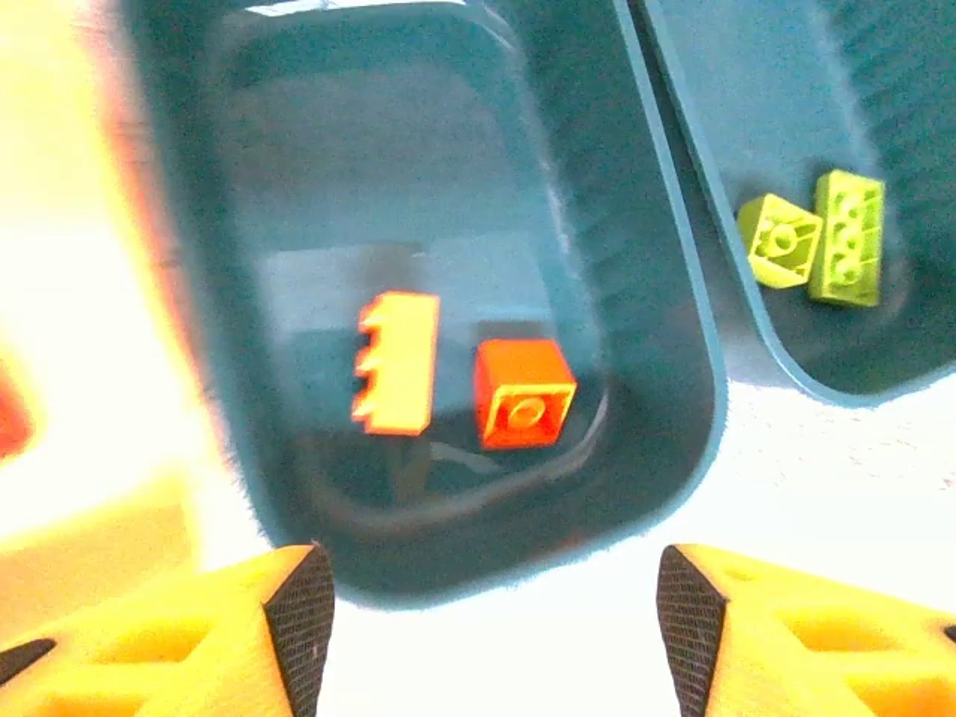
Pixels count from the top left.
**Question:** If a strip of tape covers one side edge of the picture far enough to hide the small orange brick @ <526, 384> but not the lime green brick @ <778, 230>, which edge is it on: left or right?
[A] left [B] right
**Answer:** [A]

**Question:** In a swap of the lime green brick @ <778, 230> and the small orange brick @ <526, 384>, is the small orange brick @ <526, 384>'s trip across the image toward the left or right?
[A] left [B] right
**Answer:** [B]

